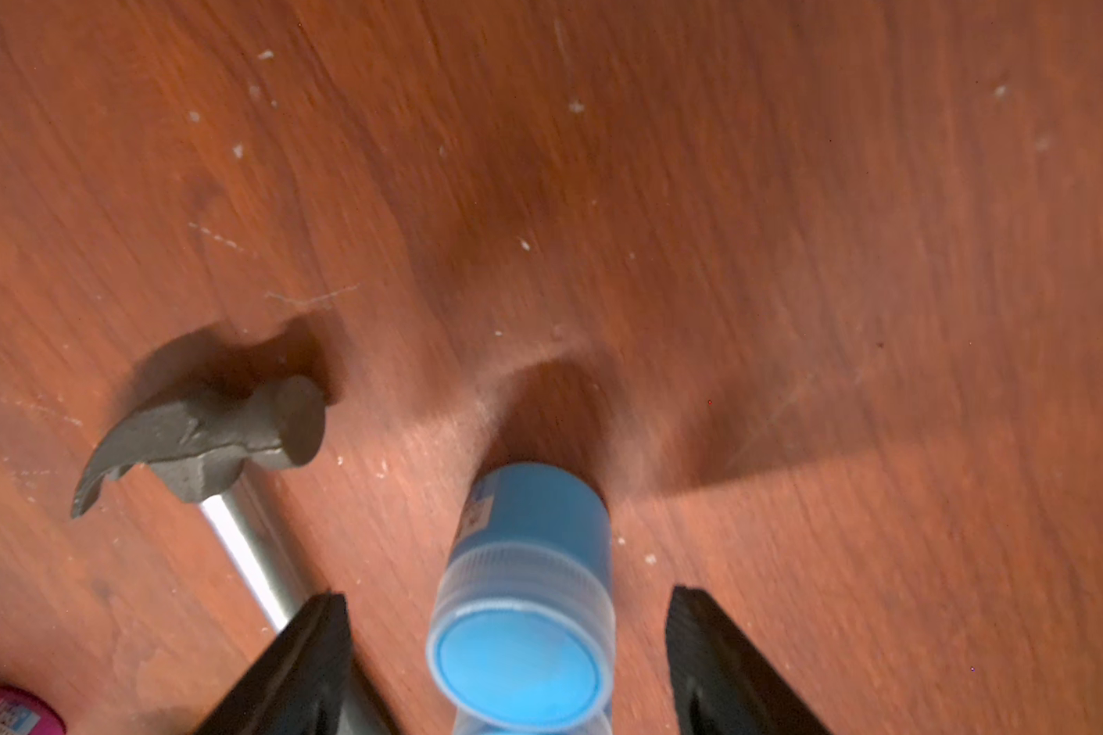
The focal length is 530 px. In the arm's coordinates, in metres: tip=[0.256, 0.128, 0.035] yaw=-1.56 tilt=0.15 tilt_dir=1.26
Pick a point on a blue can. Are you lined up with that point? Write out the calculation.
Blue can: at (528, 522)
Going straight down, the gripper lands at: (514, 625)
Offset right in the picture ~ 0.001 m
Offset up in the picture ~ 0.015 m
Picture right, in the arm's axes = (cos(yaw), sin(yaw)) = (cos(-1.56), sin(-1.56)) = (0.011, -1.000)
Picture up, in the arm's axes = (-sin(yaw), cos(yaw)) = (1.000, 0.011)
Move = offset right * picture right + offset up * picture up = 0.001 * (0.011, -1.000) + 0.015 * (1.000, 0.011) = (0.015, -0.001) m
Goal = tip + move = (0.256, 0.128) + (0.015, -0.001) = (0.271, 0.127) m
Length of the move = sqrt(0.015**2 + (-0.001)**2) = 0.015 m
Lined up (within 0.02 m)? 0.015 < 0.02, so yes
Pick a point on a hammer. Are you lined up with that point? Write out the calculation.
Hammer: at (209, 442)
Going straight down, the gripper lands at: (514, 625)
Offset right in the picture ~ -0.062 m
Offset up in the picture ~ 0.023 m
Picture right, in the arm's axes = (cos(yaw), sin(yaw)) = (cos(-1.56), sin(-1.56)) = (0.011, -1.000)
Picture up, in the arm's axes = (-sin(yaw), cos(yaw)) = (1.000, 0.011)
Move = offset right * picture right + offset up * picture up = -0.062 * (0.011, -1.000) + 0.023 * (1.000, 0.011) = (0.022, 0.062) m
Goal = tip + move = (0.256, 0.128) + (0.022, 0.062) = (0.278, 0.190) m
Length of the move = sqrt(0.022**2 + 0.062**2) = 0.066 m
Lined up (within 0.02 m)? 0.066 >= 0.02, so no
